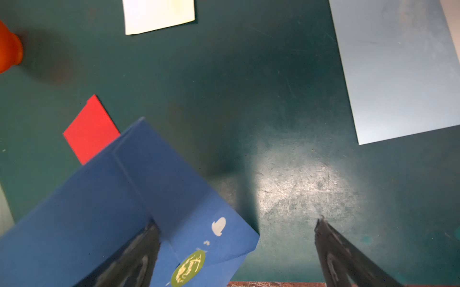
Q1. Calculate the end-effector-frame translation, excluding approach, that aligns the gripper with the sticker at [188, 268]. I need it in m.
A1. Left: 0.037 metres, down: 0.055 metres.

Q2. In the direction the gripper is pointing, how far off is the sticker at [188, 268] (m)?
A2. Roughly 0.010 metres.

